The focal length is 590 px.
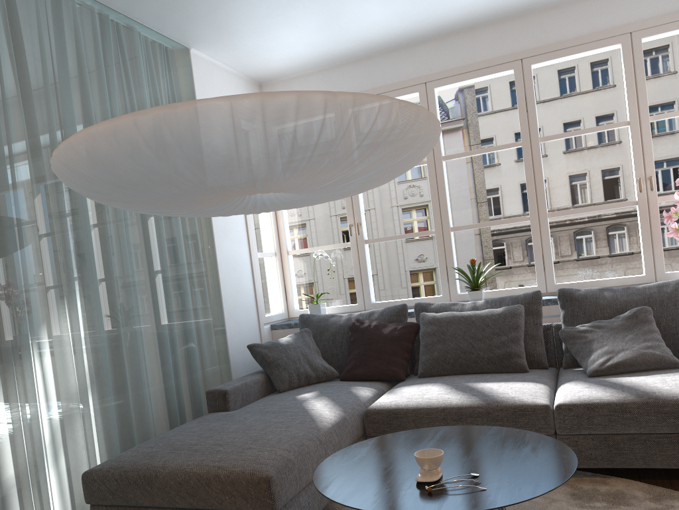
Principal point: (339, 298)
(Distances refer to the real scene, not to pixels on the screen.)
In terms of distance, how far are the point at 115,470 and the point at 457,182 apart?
59197 millimetres

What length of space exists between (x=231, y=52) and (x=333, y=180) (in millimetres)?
2594

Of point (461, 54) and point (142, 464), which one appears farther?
point (461, 54)

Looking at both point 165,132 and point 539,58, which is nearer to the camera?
point 165,132

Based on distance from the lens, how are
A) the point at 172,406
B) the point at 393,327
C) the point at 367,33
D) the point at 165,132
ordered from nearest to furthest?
the point at 165,132, the point at 172,406, the point at 393,327, the point at 367,33

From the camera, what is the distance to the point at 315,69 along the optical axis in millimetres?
4678

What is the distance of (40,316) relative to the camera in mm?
2695

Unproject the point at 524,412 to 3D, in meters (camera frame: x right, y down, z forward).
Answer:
(0.88, 0.54, 2.80)

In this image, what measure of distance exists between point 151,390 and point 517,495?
2331mm

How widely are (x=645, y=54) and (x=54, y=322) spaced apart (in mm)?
58190

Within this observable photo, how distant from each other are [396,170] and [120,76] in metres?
2.00

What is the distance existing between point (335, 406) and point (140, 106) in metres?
2.10

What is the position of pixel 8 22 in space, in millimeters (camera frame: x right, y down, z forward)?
(-1521, -1270, 2693)

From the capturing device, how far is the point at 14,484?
2.49 m

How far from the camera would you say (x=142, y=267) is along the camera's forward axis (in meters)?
3.36

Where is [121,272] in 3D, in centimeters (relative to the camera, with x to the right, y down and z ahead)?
(-119, -14, 320)

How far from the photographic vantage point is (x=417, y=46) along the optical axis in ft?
14.3

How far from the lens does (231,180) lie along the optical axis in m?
1.88

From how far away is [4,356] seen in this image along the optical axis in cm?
251

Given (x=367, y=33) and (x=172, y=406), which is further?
(x=367, y=33)

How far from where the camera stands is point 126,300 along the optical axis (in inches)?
127

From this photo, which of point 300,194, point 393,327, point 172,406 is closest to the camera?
point 300,194

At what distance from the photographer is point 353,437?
118 inches
